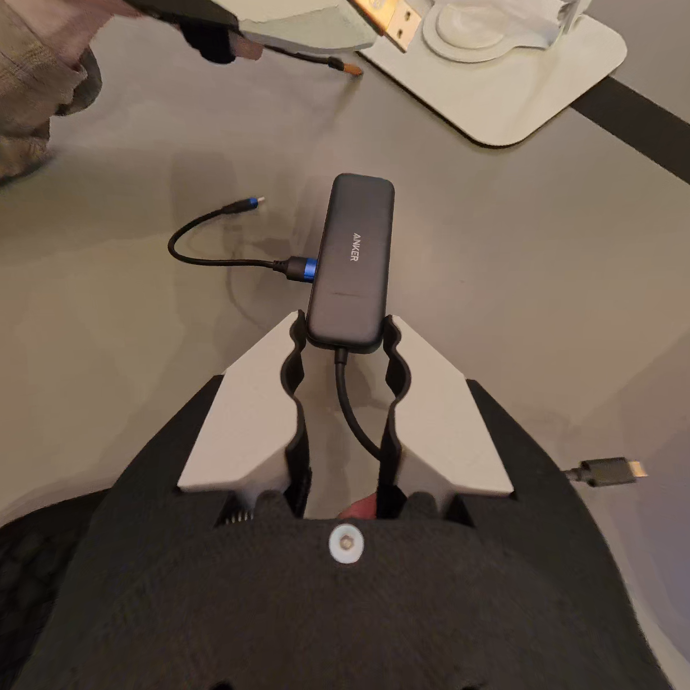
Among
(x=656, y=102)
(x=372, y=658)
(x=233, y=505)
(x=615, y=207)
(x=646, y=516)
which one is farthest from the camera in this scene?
(x=656, y=102)

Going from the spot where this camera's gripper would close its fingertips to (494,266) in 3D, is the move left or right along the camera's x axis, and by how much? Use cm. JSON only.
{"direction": "right", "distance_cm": 10.7}

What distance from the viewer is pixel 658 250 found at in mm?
201

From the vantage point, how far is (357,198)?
6.68 inches

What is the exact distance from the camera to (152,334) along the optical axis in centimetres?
21.1

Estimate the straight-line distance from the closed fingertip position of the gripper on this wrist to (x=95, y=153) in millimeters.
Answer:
295

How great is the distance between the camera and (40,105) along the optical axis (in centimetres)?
20.5

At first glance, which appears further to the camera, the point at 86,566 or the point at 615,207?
the point at 615,207

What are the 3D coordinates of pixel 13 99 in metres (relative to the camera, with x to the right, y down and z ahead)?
(-0.221, -0.164, 0.193)

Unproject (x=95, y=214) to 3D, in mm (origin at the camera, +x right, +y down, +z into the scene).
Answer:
(-209, -109, 243)

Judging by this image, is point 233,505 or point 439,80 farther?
point 439,80

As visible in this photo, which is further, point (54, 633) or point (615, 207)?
point (615, 207)

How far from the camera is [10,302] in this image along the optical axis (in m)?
0.23

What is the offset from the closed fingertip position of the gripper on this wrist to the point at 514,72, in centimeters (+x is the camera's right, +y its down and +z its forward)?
(14.3, -21.5, 9.2)

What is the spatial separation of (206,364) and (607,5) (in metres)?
0.47

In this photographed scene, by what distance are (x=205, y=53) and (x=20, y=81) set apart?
0.483 feet

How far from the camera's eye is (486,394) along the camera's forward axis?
87mm

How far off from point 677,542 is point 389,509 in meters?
0.16

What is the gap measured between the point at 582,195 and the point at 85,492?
401 millimetres

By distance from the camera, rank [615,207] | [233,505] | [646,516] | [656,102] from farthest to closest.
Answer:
1. [656,102]
2. [615,207]
3. [646,516]
4. [233,505]

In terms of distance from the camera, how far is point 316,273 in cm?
15.4

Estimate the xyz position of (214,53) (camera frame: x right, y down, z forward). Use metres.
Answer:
(-0.065, -0.145, 0.144)

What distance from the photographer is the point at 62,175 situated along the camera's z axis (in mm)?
256

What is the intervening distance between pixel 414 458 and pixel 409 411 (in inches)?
0.58

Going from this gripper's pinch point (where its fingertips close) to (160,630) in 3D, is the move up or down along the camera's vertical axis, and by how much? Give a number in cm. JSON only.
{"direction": "down", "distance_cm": 5.5}

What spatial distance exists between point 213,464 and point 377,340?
9.3cm

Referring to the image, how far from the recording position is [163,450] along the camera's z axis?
2.72 inches
